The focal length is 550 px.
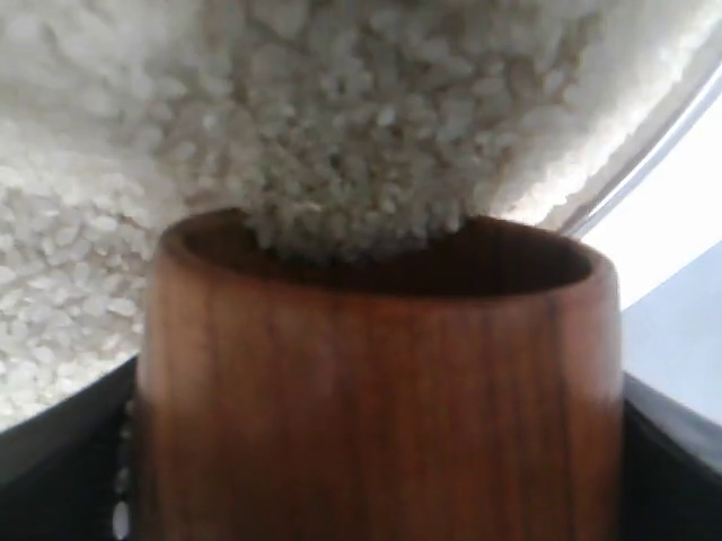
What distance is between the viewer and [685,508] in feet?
0.246

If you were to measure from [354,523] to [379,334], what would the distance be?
0.023m

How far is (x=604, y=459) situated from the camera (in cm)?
7.9

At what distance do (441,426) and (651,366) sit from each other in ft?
1.831

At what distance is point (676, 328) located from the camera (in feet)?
1.758

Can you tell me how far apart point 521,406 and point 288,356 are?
0.030 m

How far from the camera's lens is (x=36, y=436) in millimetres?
75

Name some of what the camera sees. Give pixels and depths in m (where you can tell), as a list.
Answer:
- wooden cup (377, 395): 0.065 m
- steel plate (667, 124)

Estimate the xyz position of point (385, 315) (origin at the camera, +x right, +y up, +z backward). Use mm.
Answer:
(3, -8, -64)

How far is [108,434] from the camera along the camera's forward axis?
0.272 ft

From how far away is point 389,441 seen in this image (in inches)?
2.59

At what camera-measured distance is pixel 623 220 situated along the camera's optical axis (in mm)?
265

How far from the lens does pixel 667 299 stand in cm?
54.8

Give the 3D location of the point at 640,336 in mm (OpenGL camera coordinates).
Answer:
(278, -88, -557)
